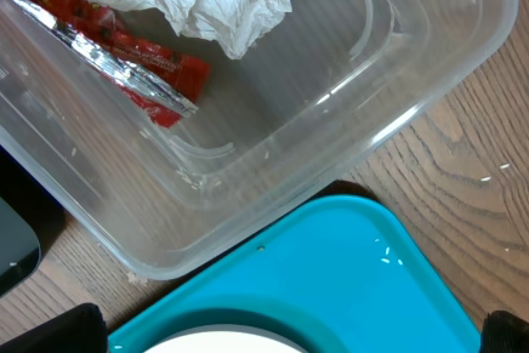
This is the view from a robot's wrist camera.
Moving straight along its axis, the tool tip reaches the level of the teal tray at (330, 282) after 0.157 m.
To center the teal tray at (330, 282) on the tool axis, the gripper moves 0.026 m to the right and 0.117 m down.
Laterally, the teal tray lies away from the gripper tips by 0.026 m to the right.
